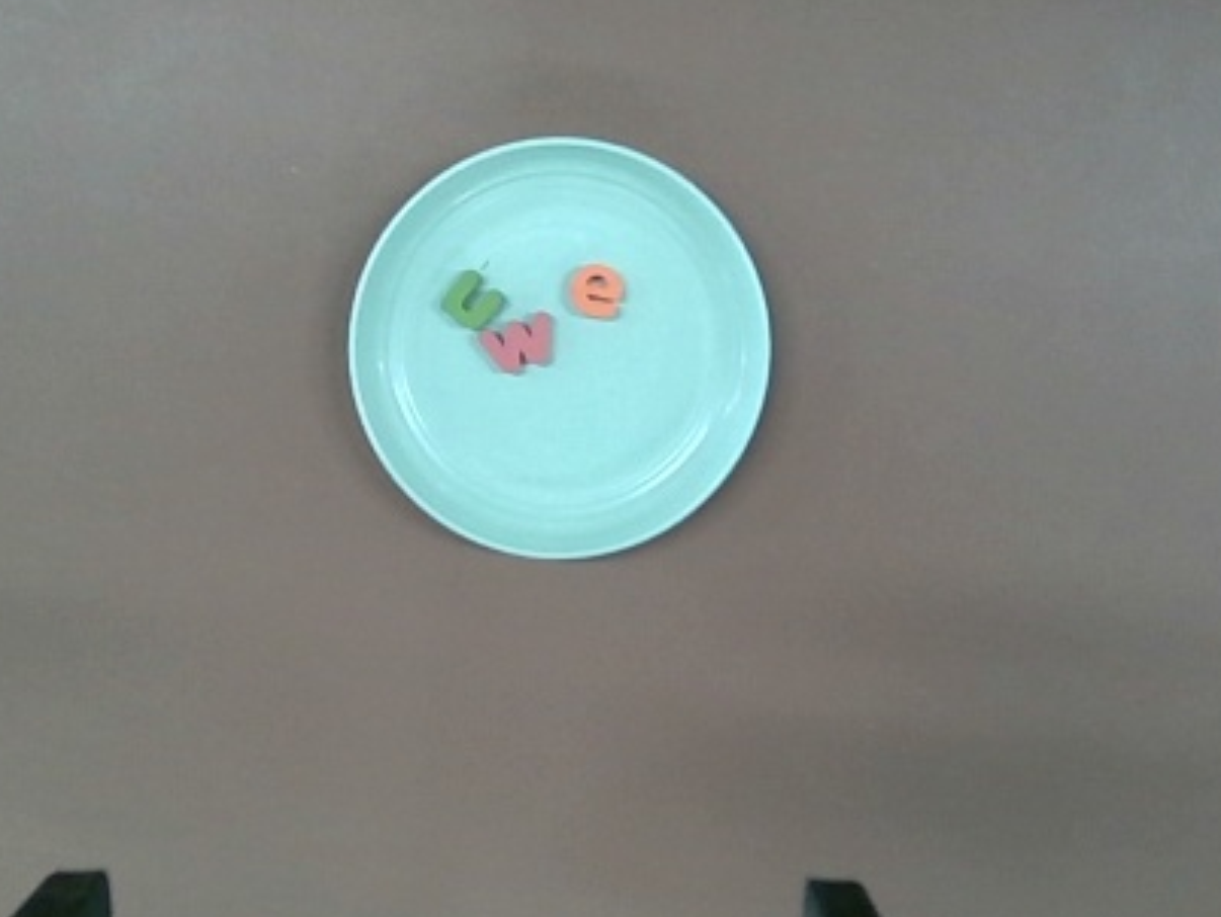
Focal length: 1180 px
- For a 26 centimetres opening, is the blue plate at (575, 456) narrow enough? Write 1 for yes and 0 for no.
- 1
